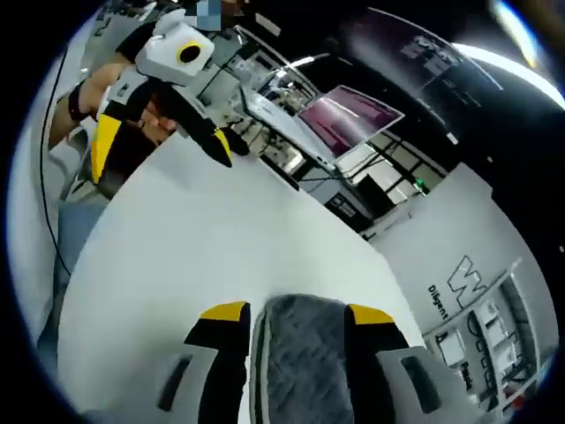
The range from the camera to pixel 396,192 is 359.7 centimeters.
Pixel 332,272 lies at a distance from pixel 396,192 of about 395.9 centimeters.
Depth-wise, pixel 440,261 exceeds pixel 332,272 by 152.3 centimeters.
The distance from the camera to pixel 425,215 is 224.8 centimeters.
